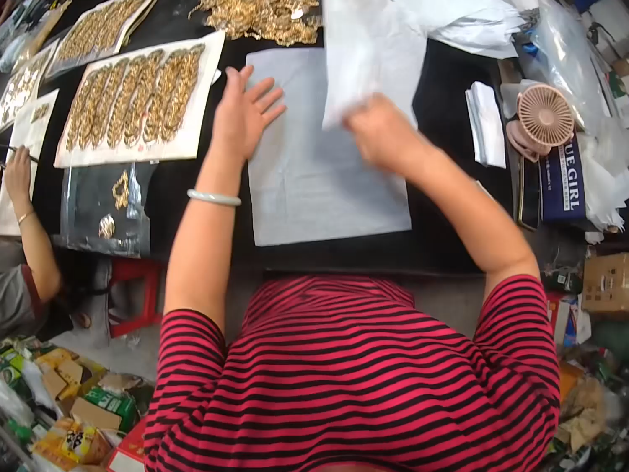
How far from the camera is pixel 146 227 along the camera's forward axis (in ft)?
1.200

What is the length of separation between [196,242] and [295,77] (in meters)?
0.327

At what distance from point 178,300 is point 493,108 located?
635 millimetres

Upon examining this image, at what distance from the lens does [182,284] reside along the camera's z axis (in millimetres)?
288

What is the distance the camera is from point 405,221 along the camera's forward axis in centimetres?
40.4

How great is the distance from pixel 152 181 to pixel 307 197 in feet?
0.874

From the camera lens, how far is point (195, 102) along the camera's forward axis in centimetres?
36.4

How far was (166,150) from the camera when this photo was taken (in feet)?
1.202

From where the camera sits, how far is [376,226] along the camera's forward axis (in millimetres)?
400

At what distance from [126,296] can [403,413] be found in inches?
50.93

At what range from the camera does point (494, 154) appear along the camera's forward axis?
0.399 m

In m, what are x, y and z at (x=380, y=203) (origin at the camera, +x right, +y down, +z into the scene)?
(0.104, -0.052, 0.397)

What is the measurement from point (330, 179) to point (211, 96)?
9.84 inches

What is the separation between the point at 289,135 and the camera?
388mm

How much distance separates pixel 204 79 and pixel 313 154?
245mm

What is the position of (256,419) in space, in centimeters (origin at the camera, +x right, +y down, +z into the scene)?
(-4.7, 14.9, 16.7)

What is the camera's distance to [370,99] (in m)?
0.253

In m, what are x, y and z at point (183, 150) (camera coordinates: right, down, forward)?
(-0.213, -0.139, 0.366)
